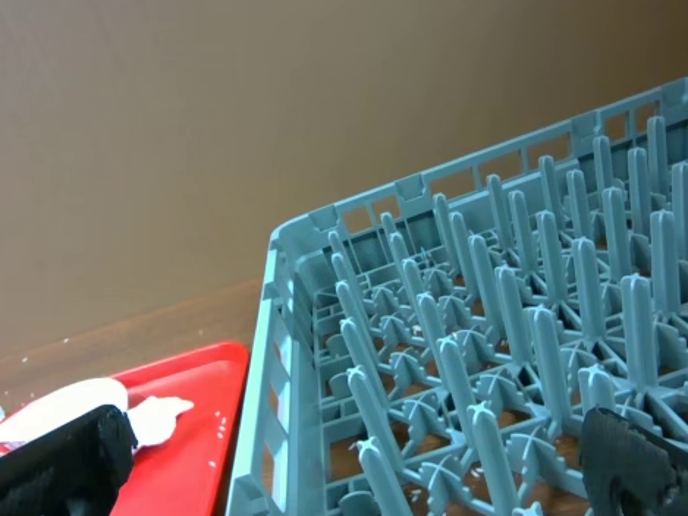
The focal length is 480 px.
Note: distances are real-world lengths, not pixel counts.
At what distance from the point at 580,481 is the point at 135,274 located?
1.920 ft

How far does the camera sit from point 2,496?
0.206ft

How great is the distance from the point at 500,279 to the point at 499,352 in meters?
0.082

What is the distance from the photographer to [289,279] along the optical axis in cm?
44.3

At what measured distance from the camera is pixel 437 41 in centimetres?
52.8

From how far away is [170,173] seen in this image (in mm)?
594

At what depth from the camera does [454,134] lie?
1.878 feet

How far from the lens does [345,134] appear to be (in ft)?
1.880

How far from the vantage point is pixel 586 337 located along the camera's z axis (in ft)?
1.071

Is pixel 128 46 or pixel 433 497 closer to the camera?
pixel 433 497

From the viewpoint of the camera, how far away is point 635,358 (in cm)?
26.9

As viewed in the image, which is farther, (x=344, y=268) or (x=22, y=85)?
(x=22, y=85)

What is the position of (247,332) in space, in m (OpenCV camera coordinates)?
(-0.107, 0.082, 0.531)

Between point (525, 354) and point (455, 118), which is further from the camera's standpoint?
point (455, 118)

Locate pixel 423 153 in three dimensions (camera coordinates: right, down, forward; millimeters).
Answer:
(98, -129, 583)

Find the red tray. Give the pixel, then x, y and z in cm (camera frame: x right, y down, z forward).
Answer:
[206,396], at (-12.7, 12.8, 44.2)

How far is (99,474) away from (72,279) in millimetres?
662

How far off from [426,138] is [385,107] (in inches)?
2.46
